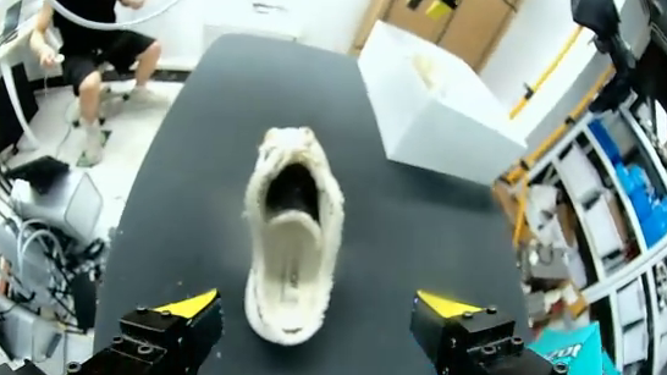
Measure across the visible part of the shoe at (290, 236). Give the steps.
Real span ~ 8.1 cm
Edges: (249, 236), (341, 236)
Span in the image = 341 - 249 = 92 px
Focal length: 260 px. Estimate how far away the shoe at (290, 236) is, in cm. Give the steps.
Depth = focal length * real span / span in the image = 260 * 8.1 / 92 = 22.9 cm
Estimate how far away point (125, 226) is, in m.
0.248
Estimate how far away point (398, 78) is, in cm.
41.5
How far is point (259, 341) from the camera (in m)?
0.234
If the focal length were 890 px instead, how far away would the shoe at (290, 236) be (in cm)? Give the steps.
Depth = focal length * real span / span in the image = 890 * 8.1 / 92 = 78.4 cm
